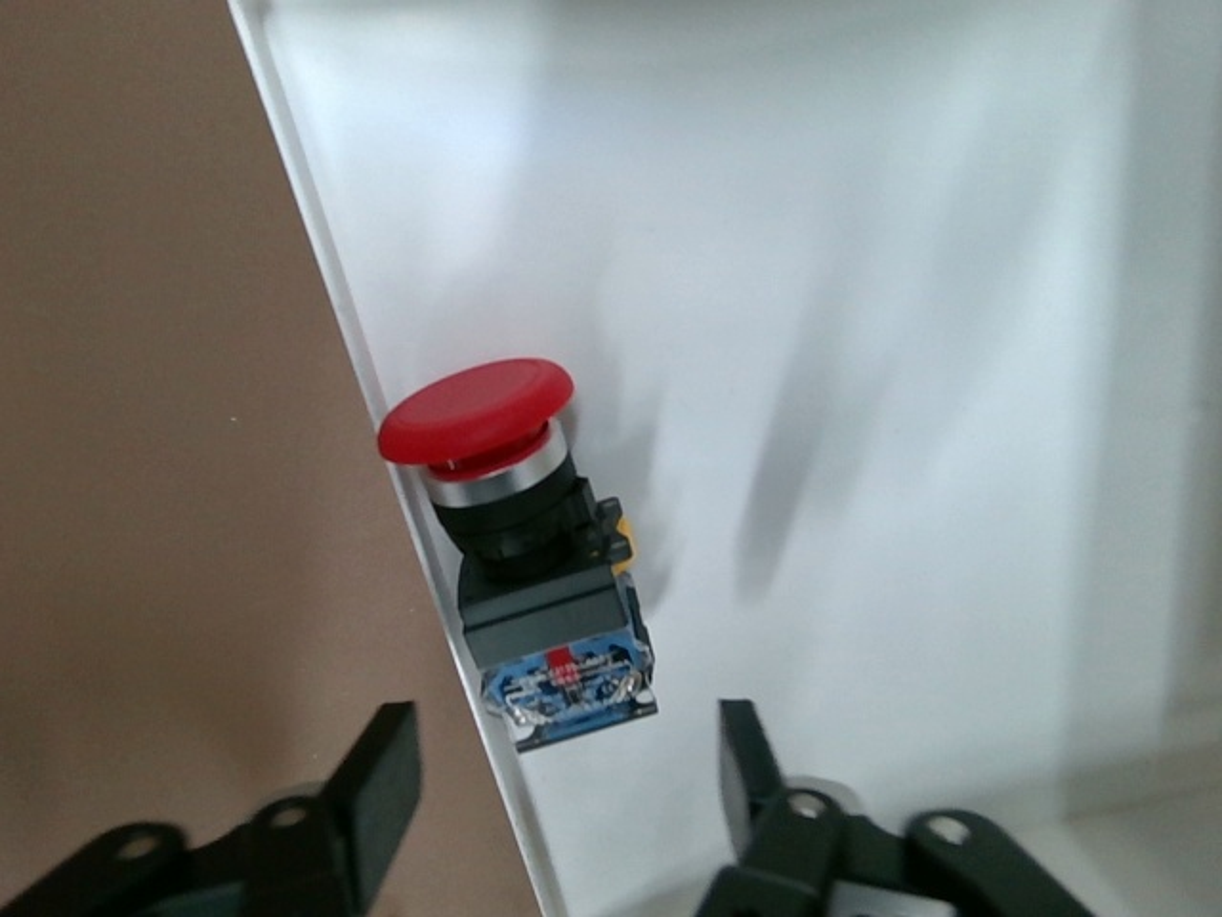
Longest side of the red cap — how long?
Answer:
0.041 metres
